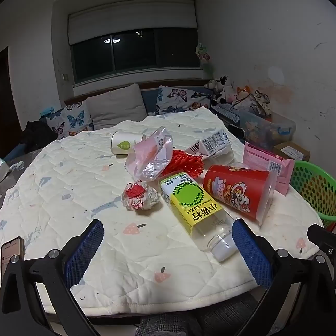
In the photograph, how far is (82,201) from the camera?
0.956 ft

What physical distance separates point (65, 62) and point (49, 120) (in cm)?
100.9

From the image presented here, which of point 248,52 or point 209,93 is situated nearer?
point 248,52

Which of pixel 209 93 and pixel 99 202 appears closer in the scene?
pixel 99 202

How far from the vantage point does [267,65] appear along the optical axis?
961mm

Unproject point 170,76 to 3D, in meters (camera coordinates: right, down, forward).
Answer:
(0.045, -1.419, 2.170)

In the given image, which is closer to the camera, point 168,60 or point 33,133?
point 33,133

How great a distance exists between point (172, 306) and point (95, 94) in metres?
2.291

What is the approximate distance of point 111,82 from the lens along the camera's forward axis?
80.84 inches

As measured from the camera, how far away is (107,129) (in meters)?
0.653

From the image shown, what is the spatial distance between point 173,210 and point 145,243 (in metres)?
0.067

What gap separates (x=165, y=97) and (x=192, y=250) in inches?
64.88

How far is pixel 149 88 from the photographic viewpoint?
1830 millimetres

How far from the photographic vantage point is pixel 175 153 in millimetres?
302

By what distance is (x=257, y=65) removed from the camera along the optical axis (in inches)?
42.33

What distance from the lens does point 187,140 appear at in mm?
487

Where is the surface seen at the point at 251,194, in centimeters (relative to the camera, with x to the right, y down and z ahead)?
(11.7, 3.5, 19.8)

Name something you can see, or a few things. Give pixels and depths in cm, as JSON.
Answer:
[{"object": "crumpled wrapper ball", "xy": [138, 195], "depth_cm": 24.4}, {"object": "red cup", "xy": [239, 191], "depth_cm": 21.3}, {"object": "white paper cup", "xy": [125, 143], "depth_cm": 39.8}, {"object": "milk carton", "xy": [213, 145], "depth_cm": 33.6}, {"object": "white quilted cloth", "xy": [68, 181], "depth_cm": 35.5}, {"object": "yellow-green labelled bottle", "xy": [193, 204], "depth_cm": 21.2}]
